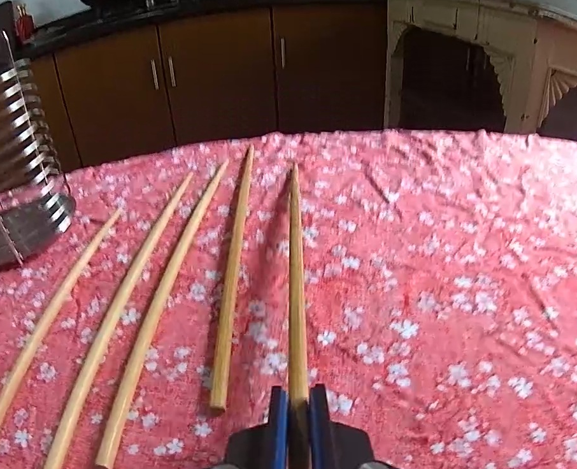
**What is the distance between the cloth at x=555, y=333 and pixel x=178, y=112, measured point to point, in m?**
1.353

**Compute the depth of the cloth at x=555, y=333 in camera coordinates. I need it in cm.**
16.9

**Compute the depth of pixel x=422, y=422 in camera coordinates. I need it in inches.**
5.4

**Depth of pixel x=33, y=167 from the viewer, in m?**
0.225

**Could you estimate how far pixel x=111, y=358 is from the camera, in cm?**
17.0

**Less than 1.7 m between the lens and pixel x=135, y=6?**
Yes.

